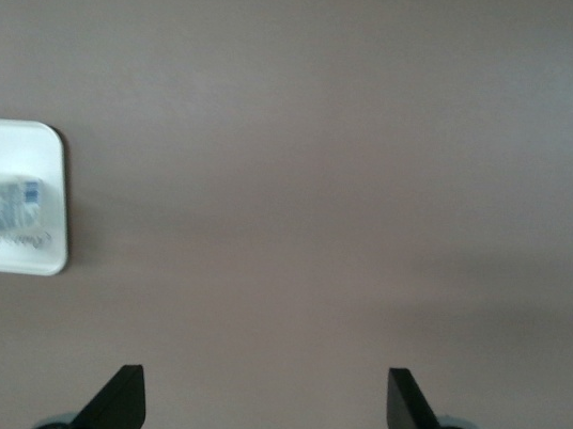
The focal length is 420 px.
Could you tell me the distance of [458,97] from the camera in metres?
0.533

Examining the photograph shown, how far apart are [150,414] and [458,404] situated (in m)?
0.477

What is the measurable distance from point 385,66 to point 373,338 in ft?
1.238

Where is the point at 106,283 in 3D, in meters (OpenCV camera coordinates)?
(-0.270, 0.104, 0.622)

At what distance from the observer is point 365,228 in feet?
1.872

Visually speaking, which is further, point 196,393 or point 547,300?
point 196,393

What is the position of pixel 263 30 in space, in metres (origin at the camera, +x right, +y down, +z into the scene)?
(-0.030, -0.240, 0.545)

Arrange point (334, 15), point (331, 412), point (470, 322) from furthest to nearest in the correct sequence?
1. point (331, 412)
2. point (470, 322)
3. point (334, 15)

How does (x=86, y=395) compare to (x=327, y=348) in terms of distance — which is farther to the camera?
(x=86, y=395)

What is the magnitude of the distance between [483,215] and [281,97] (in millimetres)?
315

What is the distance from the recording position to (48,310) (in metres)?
0.638

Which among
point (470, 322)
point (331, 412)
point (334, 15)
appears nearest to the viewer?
point (334, 15)

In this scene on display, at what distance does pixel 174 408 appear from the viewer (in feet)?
2.112

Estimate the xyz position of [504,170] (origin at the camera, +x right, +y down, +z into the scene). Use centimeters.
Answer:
(28.9, -5.9, 54.0)

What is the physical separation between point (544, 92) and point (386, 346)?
0.402 m

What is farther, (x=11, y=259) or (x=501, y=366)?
(x=11, y=259)

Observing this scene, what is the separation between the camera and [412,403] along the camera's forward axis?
0.118 meters

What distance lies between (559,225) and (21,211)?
0.738m

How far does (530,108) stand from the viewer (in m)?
0.526

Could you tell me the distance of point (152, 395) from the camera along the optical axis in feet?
2.114

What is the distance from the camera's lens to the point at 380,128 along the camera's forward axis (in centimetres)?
54.8

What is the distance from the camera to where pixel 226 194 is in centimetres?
58.3

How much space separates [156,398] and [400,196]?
485mm
